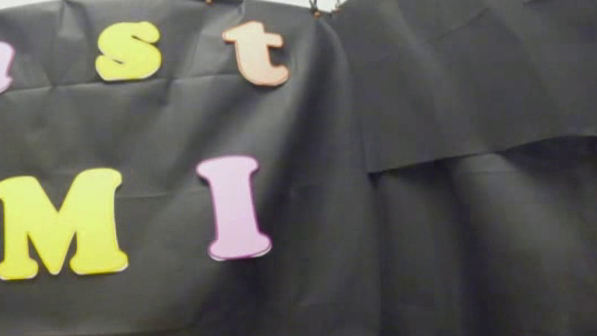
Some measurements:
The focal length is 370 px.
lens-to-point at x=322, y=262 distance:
97.7 cm.
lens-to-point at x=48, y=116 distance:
78.8 cm.
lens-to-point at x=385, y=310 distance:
97.7 cm.
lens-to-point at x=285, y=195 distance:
99.7 cm.
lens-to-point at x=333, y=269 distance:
97.9 cm.
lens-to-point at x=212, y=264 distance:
83.7 cm.
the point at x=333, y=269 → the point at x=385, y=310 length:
22.2 cm.
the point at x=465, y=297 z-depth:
75.8 cm.
